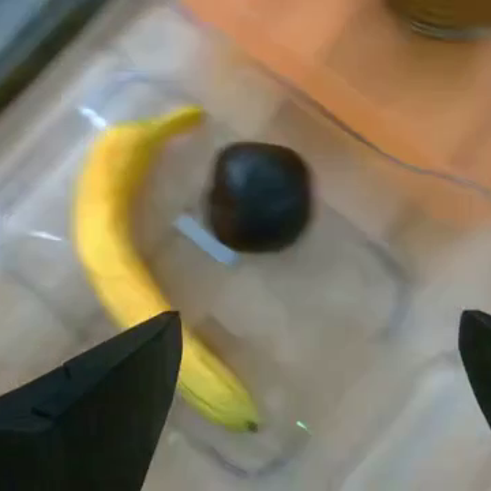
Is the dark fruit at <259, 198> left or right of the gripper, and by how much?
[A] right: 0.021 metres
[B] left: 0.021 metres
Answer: B
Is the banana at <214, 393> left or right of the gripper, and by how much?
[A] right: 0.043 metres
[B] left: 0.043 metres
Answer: B
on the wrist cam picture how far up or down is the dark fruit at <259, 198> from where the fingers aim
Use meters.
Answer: up: 0.008 metres
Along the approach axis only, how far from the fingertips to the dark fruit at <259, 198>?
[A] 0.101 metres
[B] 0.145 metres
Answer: A
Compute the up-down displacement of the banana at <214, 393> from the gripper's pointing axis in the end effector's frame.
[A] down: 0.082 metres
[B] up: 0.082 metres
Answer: A
